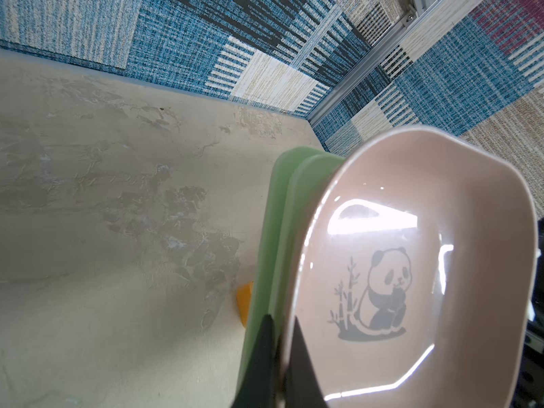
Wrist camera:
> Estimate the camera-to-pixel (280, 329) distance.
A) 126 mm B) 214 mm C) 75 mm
C)
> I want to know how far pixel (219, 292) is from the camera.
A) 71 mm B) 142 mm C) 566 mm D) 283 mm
D)
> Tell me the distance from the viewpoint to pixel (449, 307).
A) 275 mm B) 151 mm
B)
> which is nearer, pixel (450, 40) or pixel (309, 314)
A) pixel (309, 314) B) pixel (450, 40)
A)
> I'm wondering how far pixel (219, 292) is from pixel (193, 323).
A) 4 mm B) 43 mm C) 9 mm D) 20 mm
B)
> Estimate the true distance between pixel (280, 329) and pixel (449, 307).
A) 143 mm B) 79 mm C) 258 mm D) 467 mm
A)
